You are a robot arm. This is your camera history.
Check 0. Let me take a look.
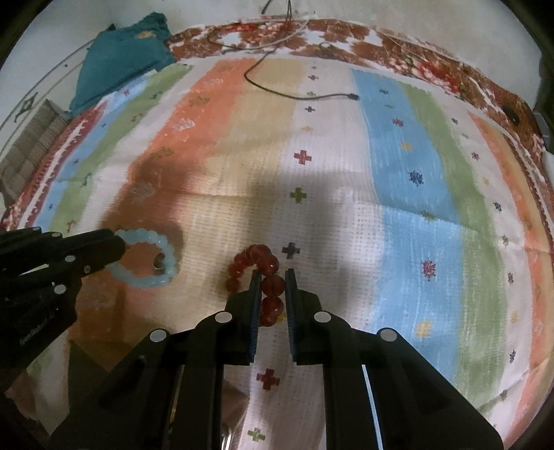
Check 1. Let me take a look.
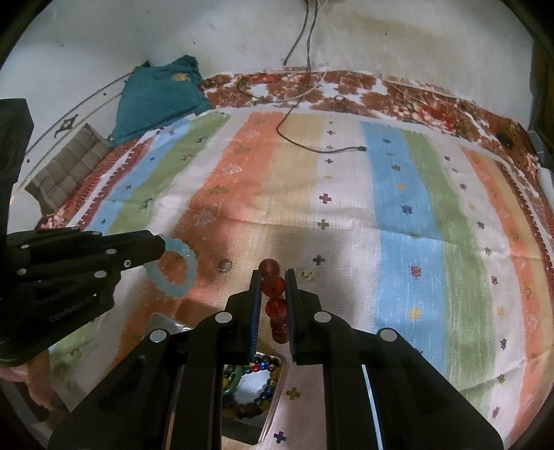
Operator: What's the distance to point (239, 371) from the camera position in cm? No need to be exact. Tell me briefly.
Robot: It's roughly 19 cm from the lens.
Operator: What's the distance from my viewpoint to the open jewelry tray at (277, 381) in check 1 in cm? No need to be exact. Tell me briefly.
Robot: About 18 cm.
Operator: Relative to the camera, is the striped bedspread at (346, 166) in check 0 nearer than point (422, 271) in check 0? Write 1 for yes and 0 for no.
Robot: 0
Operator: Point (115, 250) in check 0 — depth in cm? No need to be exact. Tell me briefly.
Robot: Close to 11 cm.
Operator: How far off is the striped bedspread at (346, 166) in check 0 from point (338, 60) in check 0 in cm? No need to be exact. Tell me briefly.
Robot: Roughly 39 cm in a straight line.
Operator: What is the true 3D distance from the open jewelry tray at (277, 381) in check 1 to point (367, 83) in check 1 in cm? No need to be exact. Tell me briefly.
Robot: Around 90 cm, point to point.
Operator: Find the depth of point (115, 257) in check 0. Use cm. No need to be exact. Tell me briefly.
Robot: It's 11 cm away.
